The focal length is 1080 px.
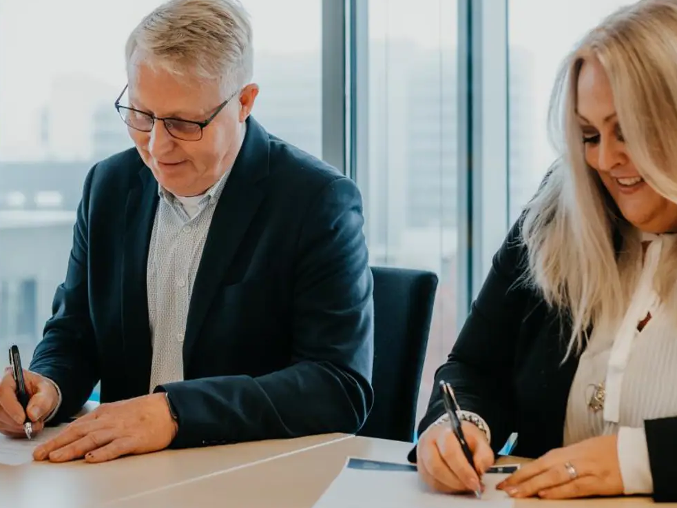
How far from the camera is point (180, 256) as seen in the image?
79.3 inches

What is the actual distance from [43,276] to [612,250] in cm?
237

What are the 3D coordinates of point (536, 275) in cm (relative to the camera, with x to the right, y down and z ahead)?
(30, 3, 167)

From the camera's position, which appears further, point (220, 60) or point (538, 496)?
point (220, 60)

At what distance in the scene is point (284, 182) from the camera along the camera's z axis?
1.98 metres

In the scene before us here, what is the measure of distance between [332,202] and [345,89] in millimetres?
1011

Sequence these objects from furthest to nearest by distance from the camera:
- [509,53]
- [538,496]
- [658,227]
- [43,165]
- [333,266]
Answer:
1. [43,165]
2. [509,53]
3. [333,266]
4. [658,227]
5. [538,496]

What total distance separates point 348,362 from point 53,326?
62cm

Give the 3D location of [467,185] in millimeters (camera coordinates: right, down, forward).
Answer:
(328, -173, 2762)

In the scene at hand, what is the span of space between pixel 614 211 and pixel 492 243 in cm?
108

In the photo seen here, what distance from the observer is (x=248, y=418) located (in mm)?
1646

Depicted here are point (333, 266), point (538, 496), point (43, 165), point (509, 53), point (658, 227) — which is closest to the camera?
point (538, 496)

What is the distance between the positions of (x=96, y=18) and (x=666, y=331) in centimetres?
240

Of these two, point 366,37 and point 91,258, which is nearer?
point 91,258

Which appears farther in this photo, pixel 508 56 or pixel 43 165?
pixel 43 165

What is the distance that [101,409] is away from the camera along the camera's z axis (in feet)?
5.29

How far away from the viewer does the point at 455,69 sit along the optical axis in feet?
9.01

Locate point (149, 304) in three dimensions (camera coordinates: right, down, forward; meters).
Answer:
(-0.35, 0.09, 2.02)

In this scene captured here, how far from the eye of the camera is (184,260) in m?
2.01

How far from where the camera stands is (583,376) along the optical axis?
1.62 metres

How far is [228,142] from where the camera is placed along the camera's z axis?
77.4 inches

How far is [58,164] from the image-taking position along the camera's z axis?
11.5 feet

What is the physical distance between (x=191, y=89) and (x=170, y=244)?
317 mm
